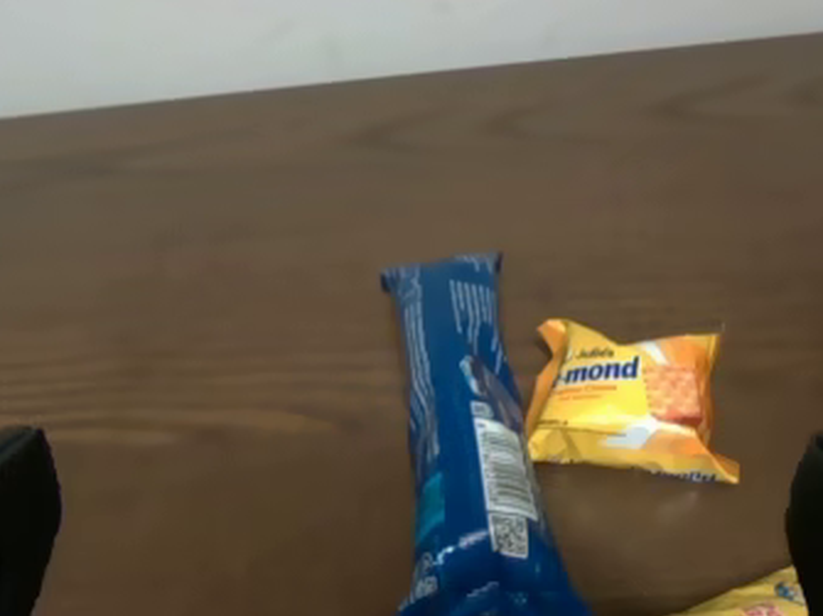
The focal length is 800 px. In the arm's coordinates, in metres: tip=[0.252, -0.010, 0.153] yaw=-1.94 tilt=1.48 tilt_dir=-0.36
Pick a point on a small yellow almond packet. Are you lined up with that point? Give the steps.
Small yellow almond packet: at (627, 403)
Going straight down, the gripper lands: below the picture
Error right in the picture ≈ 0.062 m
Error up in the picture ≈ 0.136 m
Picture right, in the arm's axes = (cos(yaw), sin(yaw)) = (cos(-1.94), sin(-1.94)) = (-0.361, -0.933)
Picture up, in the arm's axes = (-sin(yaw), cos(yaw)) = (0.933, -0.361)
Move = error right × picture right + error up × picture up = 0.062 × (-0.361, -0.933) + 0.136 × (0.933, -0.361) = (0.105, -0.107) m
Goal = tip + move = (0.252, -0.010) + (0.105, -0.107) = (0.357, -0.117) m
Length of the move = √(0.105² + (-0.107)²) = 0.150 m
Lined up (within 0.02 m)? 0.150 ≥ 0.02, so no
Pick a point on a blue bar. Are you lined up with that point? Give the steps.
Blue bar: at (468, 447)
Going straight down, the gripper lands: below the picture
Error right in the picture ≈ 0.006 m
Error up in the picture ≈ 0.110 m
Picture right, in the arm's axes = (cos(yaw), sin(yaw)) = (cos(-1.94), sin(-1.94)) = (-0.361, -0.933)
Picture up, in the arm's axes = (-sin(yaw), cos(yaw)) = (0.933, -0.361)
Move = error right × picture right + error up × picture up = 0.006 × (-0.361, -0.933) + 0.110 × (0.933, -0.361) = (0.100, -0.045) m
Goal = tip + move = (0.252, -0.010) + (0.100, -0.045) = (0.352, -0.055) m
Length of the move = √(0.100² + (-0.045)²) = 0.110 m
Lined up (within 0.02 m)? 0.110 ≥ 0.02, so no
